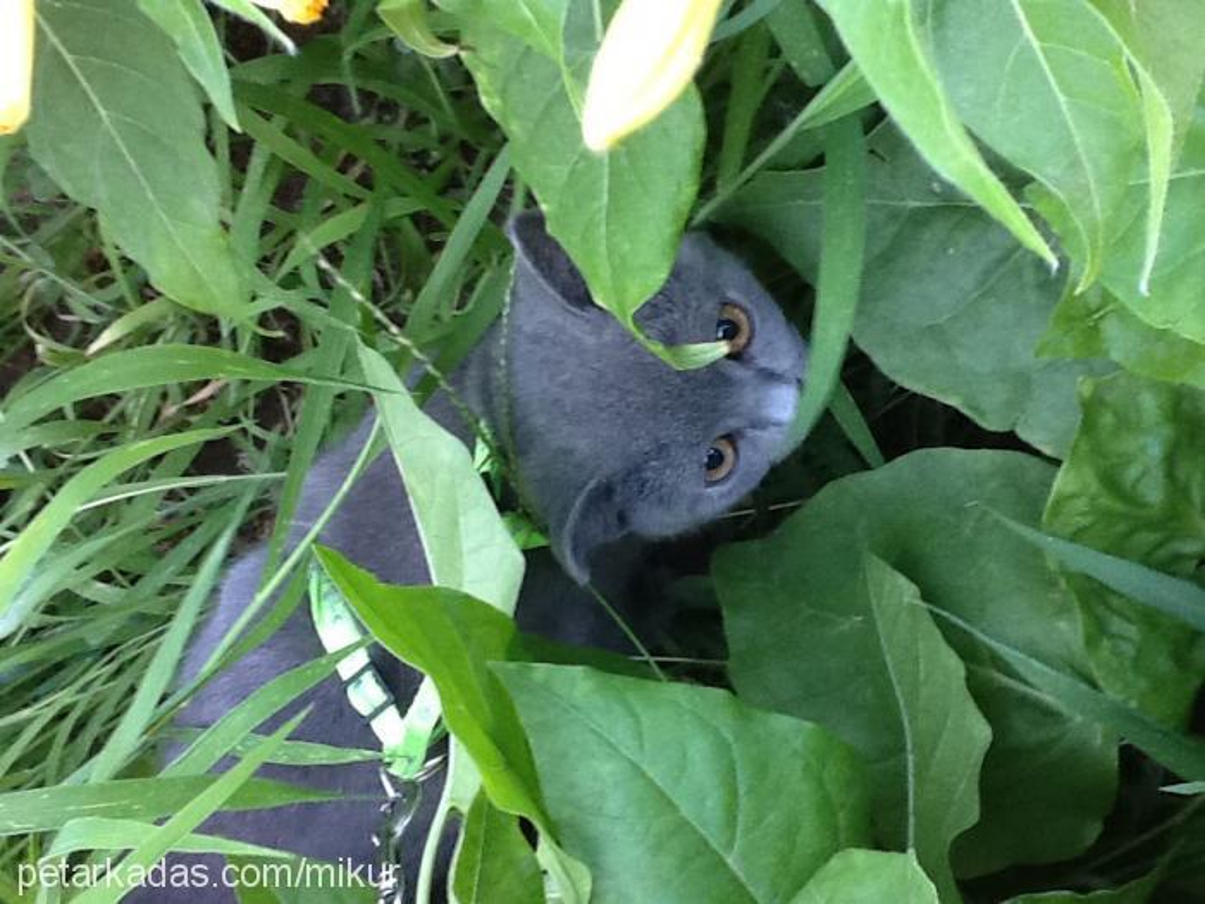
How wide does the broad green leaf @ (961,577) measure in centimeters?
About 14.0cm.
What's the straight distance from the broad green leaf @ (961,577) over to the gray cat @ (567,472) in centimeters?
My estimate is 14.3cm.
